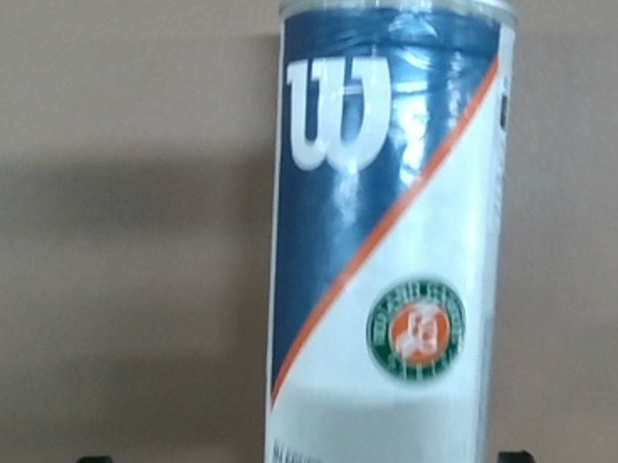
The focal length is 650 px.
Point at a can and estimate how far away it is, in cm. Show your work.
Pixel: (383, 311)
Opposite edges: (271, 302), (492, 311)
Size in the image = sqrt((492 - 271)**2 + (311 - 302)**2) = 221 px
Real size ~ 6.5 cm
Distance from the camera = focal length * real size / size in the image = 650 * 6.5 / 221 = 19.1 cm
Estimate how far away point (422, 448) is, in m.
0.18
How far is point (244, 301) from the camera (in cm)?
25.1
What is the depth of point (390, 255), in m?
0.17
